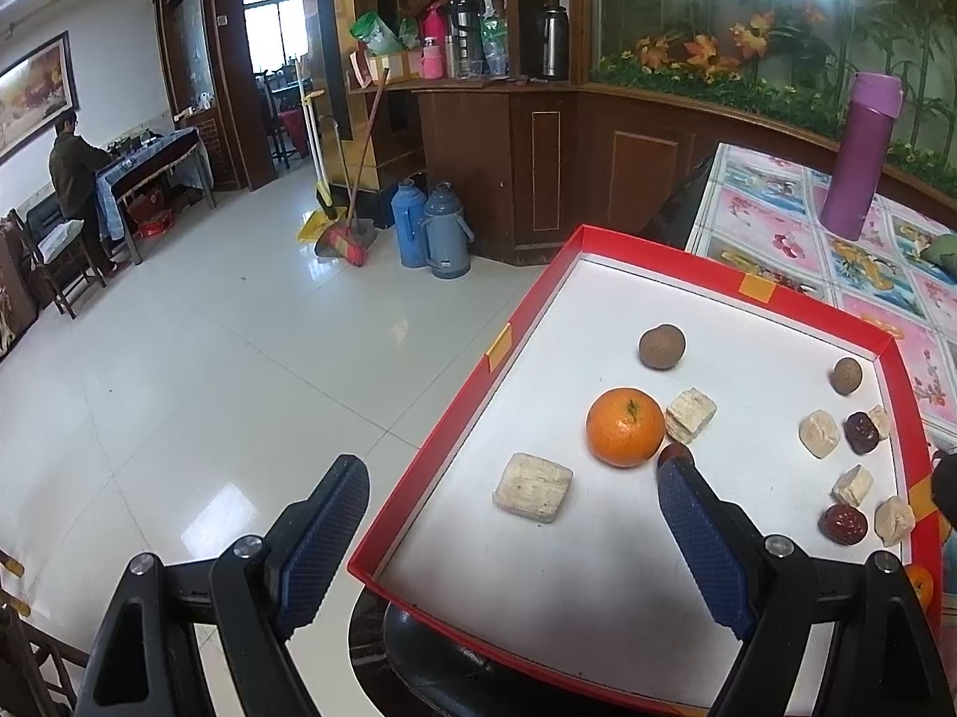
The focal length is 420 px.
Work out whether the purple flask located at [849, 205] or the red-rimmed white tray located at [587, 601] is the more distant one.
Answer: The purple flask
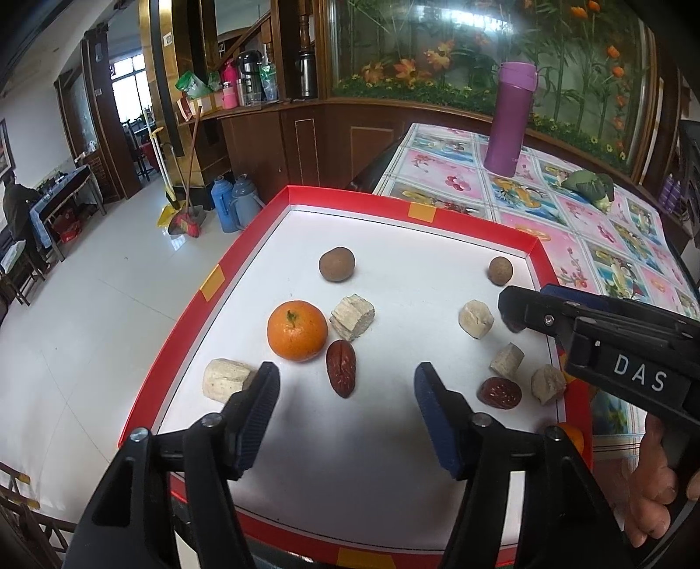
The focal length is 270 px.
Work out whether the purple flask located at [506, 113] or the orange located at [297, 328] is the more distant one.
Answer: The purple flask
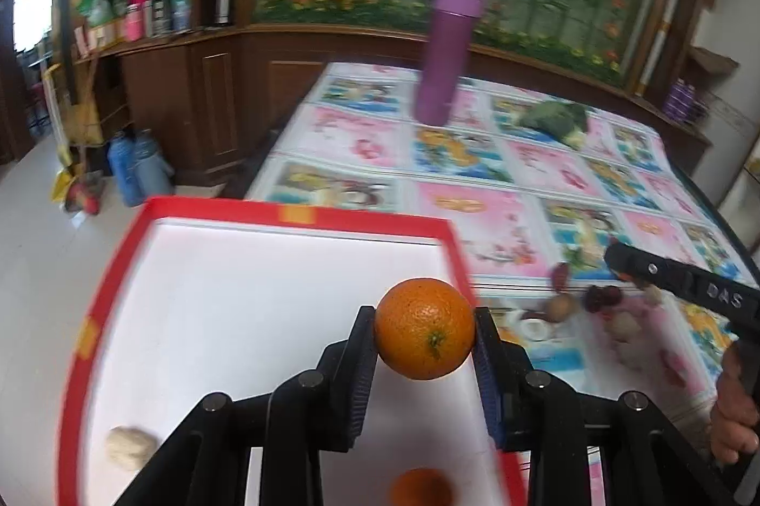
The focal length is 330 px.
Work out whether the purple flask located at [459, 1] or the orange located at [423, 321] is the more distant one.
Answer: The purple flask
